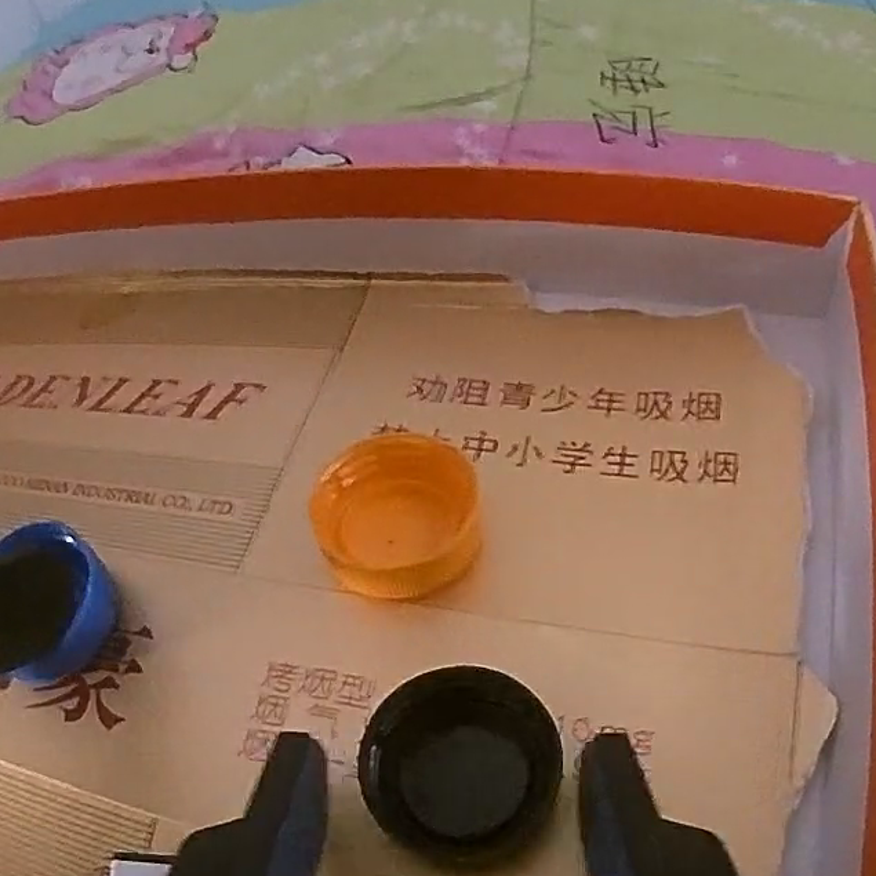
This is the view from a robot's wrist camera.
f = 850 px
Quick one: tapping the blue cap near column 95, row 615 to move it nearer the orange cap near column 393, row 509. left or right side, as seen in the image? Left
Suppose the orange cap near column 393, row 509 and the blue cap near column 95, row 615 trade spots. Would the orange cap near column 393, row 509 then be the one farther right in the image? No
